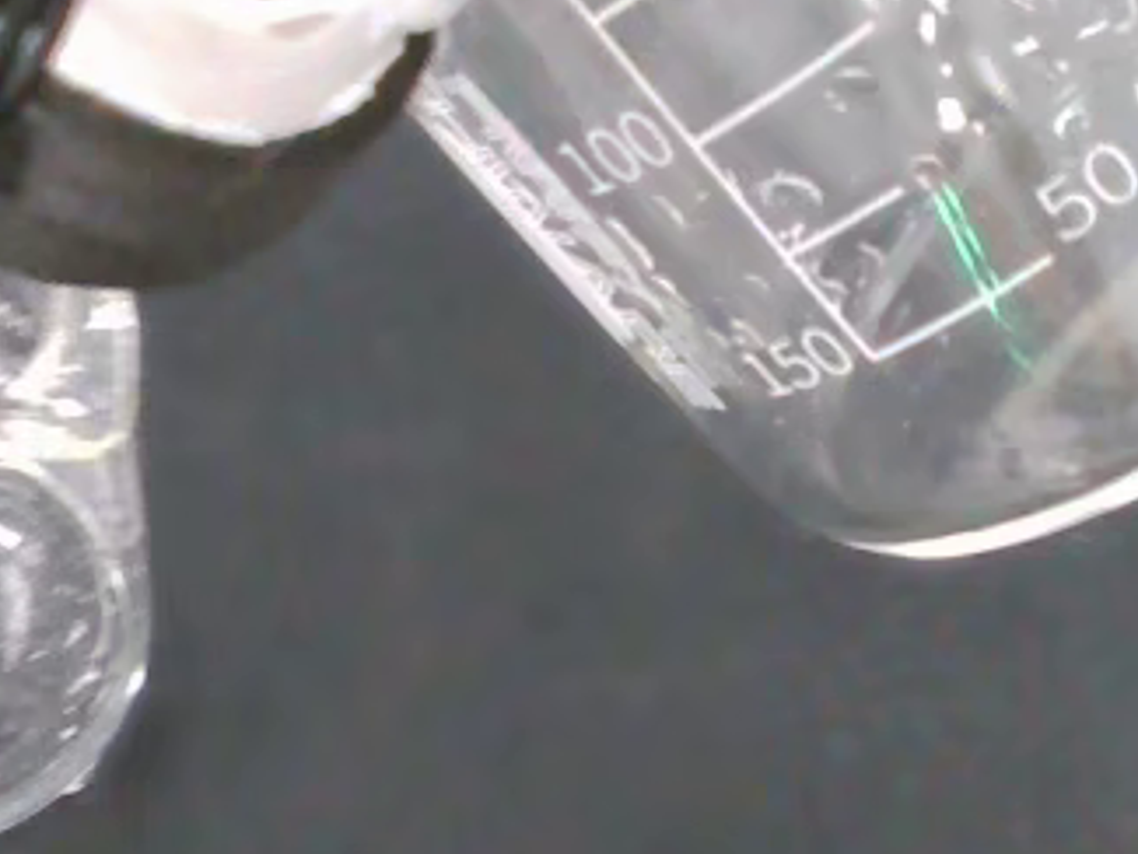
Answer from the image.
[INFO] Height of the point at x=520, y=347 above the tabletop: 0.0 centimetres
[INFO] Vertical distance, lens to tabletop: 25.3 centimetres
